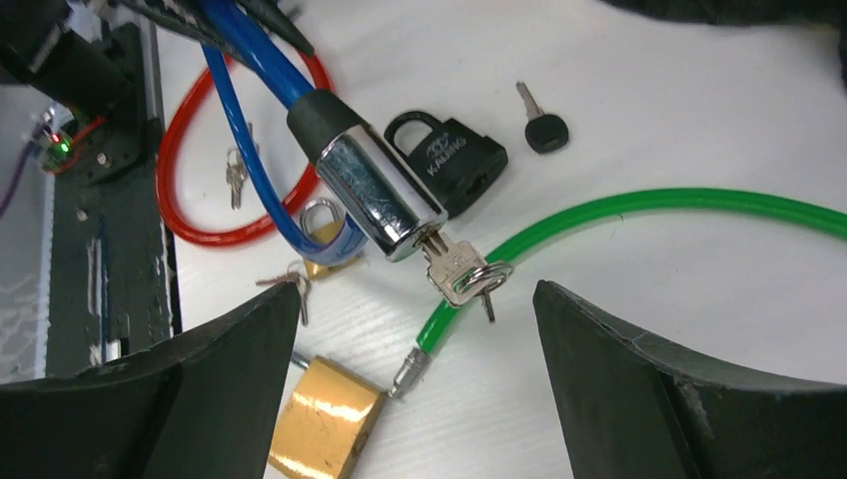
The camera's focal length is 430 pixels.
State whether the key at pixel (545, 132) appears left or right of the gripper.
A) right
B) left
A
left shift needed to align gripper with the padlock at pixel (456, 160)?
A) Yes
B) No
B
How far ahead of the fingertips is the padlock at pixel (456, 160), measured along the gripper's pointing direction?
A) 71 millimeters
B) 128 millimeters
B
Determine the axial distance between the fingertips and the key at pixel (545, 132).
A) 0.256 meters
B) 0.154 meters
B
